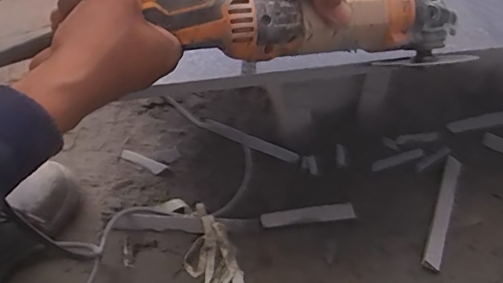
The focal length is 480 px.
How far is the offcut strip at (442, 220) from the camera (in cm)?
62.9
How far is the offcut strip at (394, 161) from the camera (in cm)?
68.7
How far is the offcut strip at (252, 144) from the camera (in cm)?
71.5
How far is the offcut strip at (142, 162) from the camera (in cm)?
69.7
